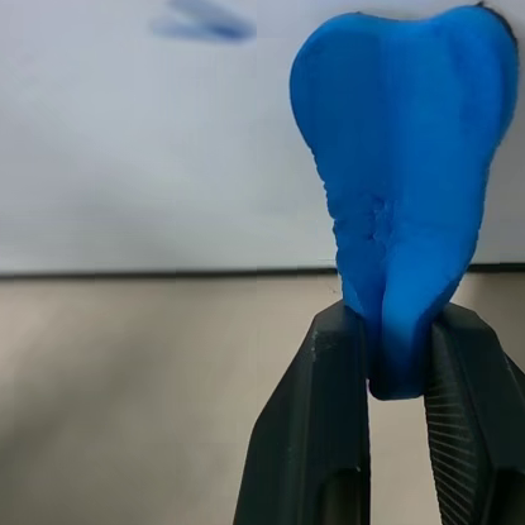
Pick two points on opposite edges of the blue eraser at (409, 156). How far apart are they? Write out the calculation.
True span ≈ 6.0 cm
Endpoints: (400, 22), (425, 382)
Apparent span = √((425 − 400)² + (382 − 22)²) = 361 px
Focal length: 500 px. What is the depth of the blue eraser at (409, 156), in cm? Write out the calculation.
Distance from the camera = focal length × true span / apparent span = 500 × 6.0 / 361 = 8.3 cm
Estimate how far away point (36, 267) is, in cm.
16.9
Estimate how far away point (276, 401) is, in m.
0.070
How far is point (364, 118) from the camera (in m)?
0.082
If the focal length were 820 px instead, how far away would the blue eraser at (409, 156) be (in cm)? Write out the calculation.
Distance from the camera = focal length × true span / apparent span = 820 × 6.0 / 361 = 13.6 cm
